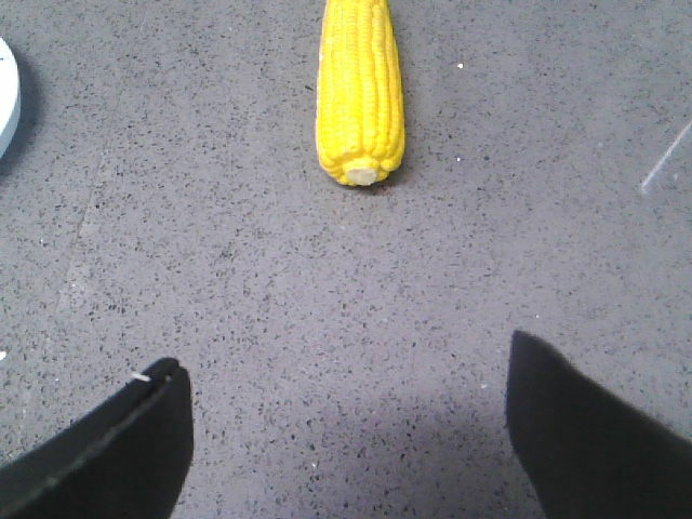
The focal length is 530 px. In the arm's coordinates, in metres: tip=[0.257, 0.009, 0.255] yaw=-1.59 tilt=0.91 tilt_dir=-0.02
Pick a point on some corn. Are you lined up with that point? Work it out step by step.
Corn: at (359, 127)
Going straight down, the gripper lands at: (357, 490)
Offset right in the image ≈ 0.006 m
Offset up in the image ≈ 0.176 m
Image right, in the arm's axes = (cos(yaw), sin(yaw)) = (cos(-1.59), sin(-1.59)) = (-0.019, -1.000)
Image up, in the arm's axes = (-sin(yaw), cos(yaw)) = (1.000, -0.019)
Move = offset right × image right + offset up × image up = 0.006 × (-0.019, -1.000) + 0.176 × (1.000, -0.019) = (0.176, -0.009) m
Target = tip + move = (0.257, 0.009) + (0.176, -0.009) = (0.433, 0.000) m
Distance to move = √(0.176² + (-0.009)²) = 0.176 m
Lined up (within 0.02 m)? 0.176 ≥ 0.02, so no
